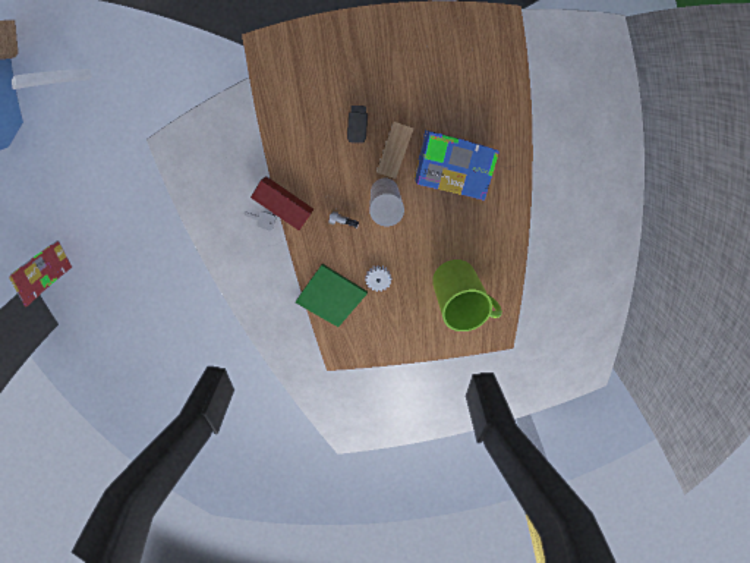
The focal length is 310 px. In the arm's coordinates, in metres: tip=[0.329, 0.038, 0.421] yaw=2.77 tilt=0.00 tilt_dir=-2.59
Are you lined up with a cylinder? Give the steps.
Cylinder: at (385, 203)
Spot straight below the gripper: (366, 181)
Error right in the image: about 0.023 m
Error up in the image: about -0.006 m
Image right, in the arm's axes = (cos(yaw), sin(yaw)) = (cos(2.77), sin(2.77)) = (-0.932, 0.363)
Image up, in the arm's axes = (-sin(yaw), cos(yaw)) = (-0.363, -0.932)
Move = error right * image right + error up * image up = 0.023 * (-0.932, 0.363) + (-0.006) * (-0.363, -0.932) = (-0.019, 0.014) m
Target = tip + move = (0.329, 0.038) + (-0.019, 0.014) = (0.310, 0.052) m
Distance to move = sqrt((-0.019)^2 + 0.014^2) = 0.024 m
Lined up (within 0.02 m)? 0.024 >= 0.02, so no
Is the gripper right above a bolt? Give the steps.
Bolt: at (342, 219)
Spot straight below the gripper: (366, 181)
Error right in the image: about -0.032 m
Error up in the image: about -0.049 m
Image right, in the arm's axes = (cos(yaw), sin(yaw)) = (cos(2.77), sin(2.77)) = (-0.932, 0.363)
Image up, in the arm's axes = (-sin(yaw), cos(yaw)) = (-0.363, -0.932)
Move = error right * image right + error up * image up = -0.032 * (-0.932, 0.363) + (-0.049) * (-0.363, -0.932) = (0.048, 0.034) m
Target = tip + move = (0.329, 0.038) + (0.048, 0.034) = (0.377, 0.072) m
Distance to move = sqrt(0.048^2 + 0.034^2) = 0.059 m
Lined up (within 0.02 m)? 0.059 >= 0.02, so no
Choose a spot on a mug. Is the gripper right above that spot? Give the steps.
Mug: at (465, 305)
Spot straight below the gripper: (366, 181)
Error right in the image: about 0.151 m
Error up in the image: about -0.179 m
Image right, in the arm's axes = (cos(yaw), sin(yaw)) = (cos(2.77), sin(2.77)) = (-0.932, 0.363)
Image up, in the arm's axes = (-sin(yaw), cos(yaw)) = (-0.363, -0.932)
Move = error right * image right + error up * image up = 0.151 * (-0.932, 0.363) + (-0.179) * (-0.363, -0.932) = (-0.076, 0.222) m
Target = tip + move = (0.329, 0.038) + (-0.076, 0.222) = (0.253, 0.260) m
Distance to move = sqrt((-0.076)^2 + 0.222^2) = 0.235 m
Lined up (within 0.02 m)? 0.235 >= 0.02, so no
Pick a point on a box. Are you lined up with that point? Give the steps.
Box: at (454, 164)
Spot straight below the gripper: (366, 181)
Error right in the image: about 0.108 m
Error up in the image: about 0.032 m
Image right, in the arm's axes = (cos(yaw), sin(yaw)) = (cos(2.77), sin(2.77)) = (-0.932, 0.363)
Image up, in the arm's axes = (-sin(yaw), cos(yaw)) = (-0.363, -0.932)
Move = error right * image right + error up * image up = 0.108 * (-0.932, 0.363) + 0.032 * (-0.363, -0.932) = (-0.112, 0.009) m
Target = tip + move = (0.329, 0.038) + (-0.112, 0.009) = (0.217, 0.047) m
Distance to move = sqrt((-0.112)^2 + 0.009^2) = 0.112 m
Lined up (within 0.02 m)? 0.112 >= 0.02, so no
